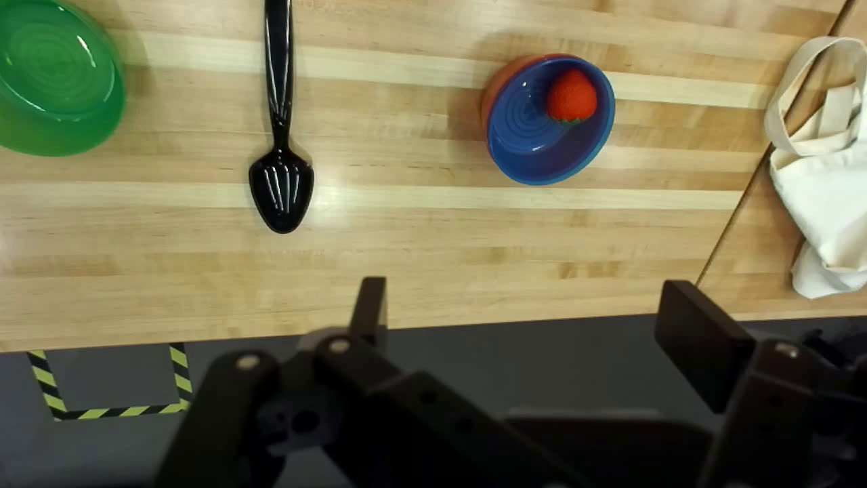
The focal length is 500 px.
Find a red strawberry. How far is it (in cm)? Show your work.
Pixel: (572, 97)
Edge pixels: (572, 69), (572, 121)
Size in pixels = 121 - 69 = 52 px
Physical size ~ 4.5 cm
Distance = focal length * physical size / size in pixels = 500 * 4.5 / 52 = 43.3 cm
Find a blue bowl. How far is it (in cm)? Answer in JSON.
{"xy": [527, 139], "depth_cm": 49.2}
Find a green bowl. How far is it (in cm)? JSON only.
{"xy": [57, 81], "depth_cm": 38.5}
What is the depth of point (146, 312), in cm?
51.8
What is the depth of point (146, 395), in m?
1.701
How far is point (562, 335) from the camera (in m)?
1.888
